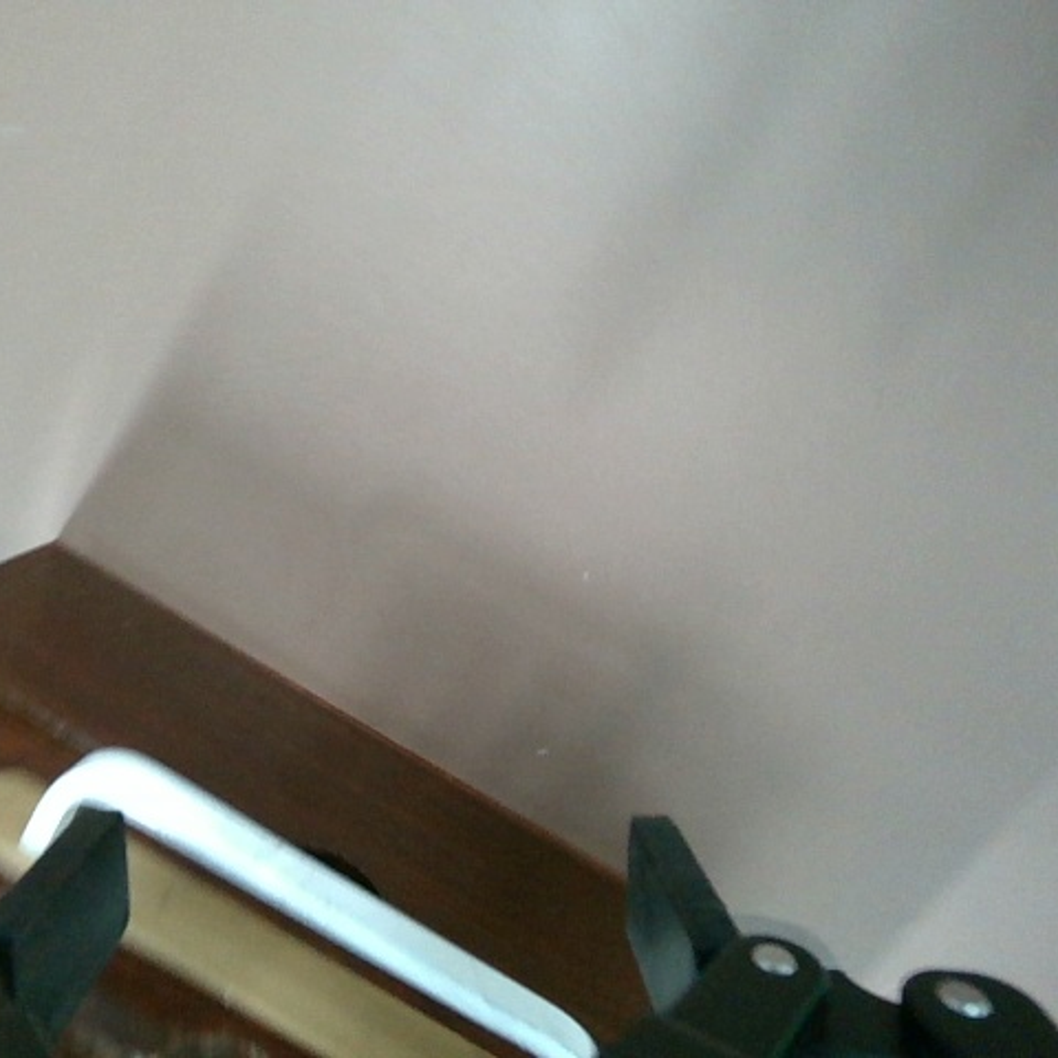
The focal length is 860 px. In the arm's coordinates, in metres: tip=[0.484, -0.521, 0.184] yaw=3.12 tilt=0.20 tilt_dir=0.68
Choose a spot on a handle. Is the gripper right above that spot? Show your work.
Handle: at (314, 895)
Where the gripper would land: (479, 583)
Offset right in the image ≈ -0.026 m
Offset up in the image ≈ -0.038 m
Image right, in the arm's axes = (cos(yaw), sin(yaw)) = (cos(3.12), sin(3.12)) = (-1.000, 0.022)
Image up, in the arm's axes = (-sin(yaw), cos(yaw)) = (-0.022, -1.000)
Move = offset right × image right + offset up × image up = -0.026 × (-1.000, 0.022) + (-0.038) × (-0.022, -1.000) = (0.027, 0.037) m
New position = tip + move = (0.484, -0.521) + (0.027, 0.037) = (0.511, -0.484) m
Distance to move = √(0.027² + 0.037²) = 0.046 m
Lined up (within 0.02 m)? 0.046 ≥ 0.02, so no
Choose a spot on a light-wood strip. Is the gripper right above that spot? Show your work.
Light-wood strip: at (214, 948)
Where the gripper would land: (479, 583)
Offset right in the image ≈ -0.053 m
Offset up in the image ≈ -0.055 m
Image right, in the arm's axes = (cos(yaw), sin(yaw)) = (cos(3.12), sin(3.12)) = (-1.000, 0.022)
Image up, in the arm's axes = (-sin(yaw), cos(yaw)) = (-0.022, -1.000)
Move = offset right × image right + offset up × image up = -0.053 × (-1.000, 0.022) + (-0.055) × (-0.022, -1.000) = (0.054, 0.054) m
New position = tip + move = (0.484, -0.521) + (0.054, 0.054) = (0.538, -0.467) m
Distance to move = √(0.054² + 0.054²) = 0.076 m
Lined up (within 0.02 m)? 0.076 ≥ 0.02, so no
